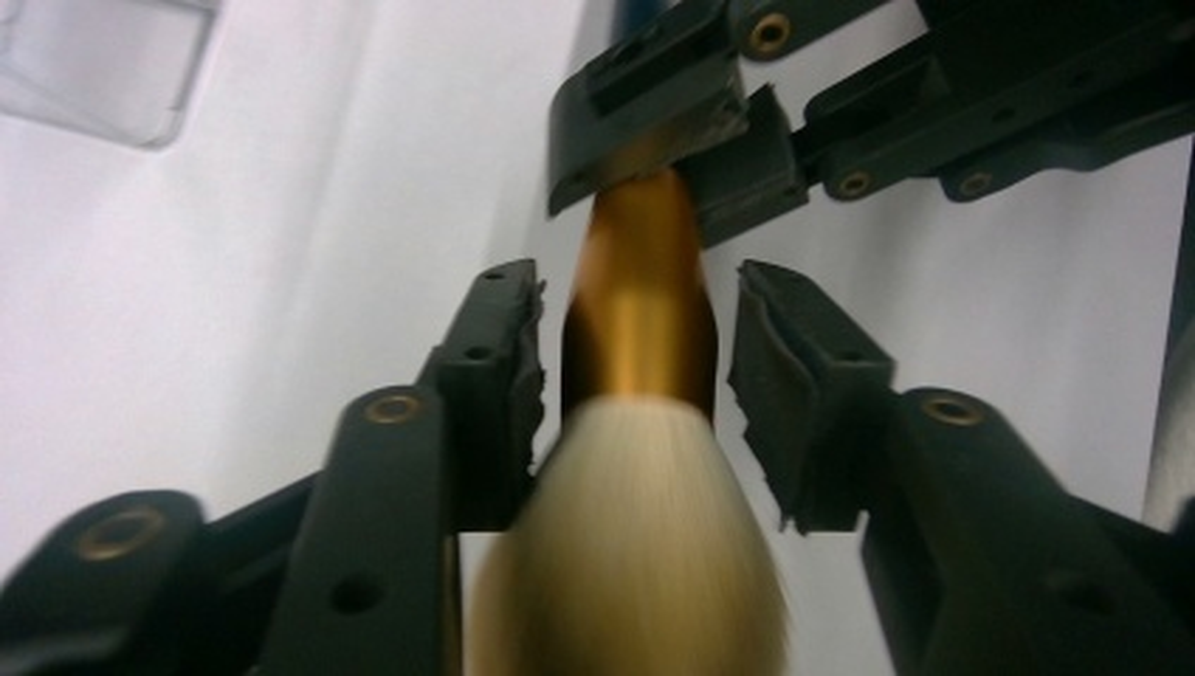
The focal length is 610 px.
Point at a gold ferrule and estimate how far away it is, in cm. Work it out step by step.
Position in the image: (641, 333)
Endpoints: (576, 289), (706, 294)
Size in the image = √((706 - 576)² + (294 - 289)²) = 130 px
True size ≈ 1.9 cm
Depth = focal length × true size / size in the image = 610 × 1.9 / 130 = 8.9 cm
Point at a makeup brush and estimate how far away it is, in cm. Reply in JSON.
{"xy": [629, 584], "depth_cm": 6.9}
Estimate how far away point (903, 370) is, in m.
0.17
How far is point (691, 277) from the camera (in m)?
0.09
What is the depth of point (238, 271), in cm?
17.2
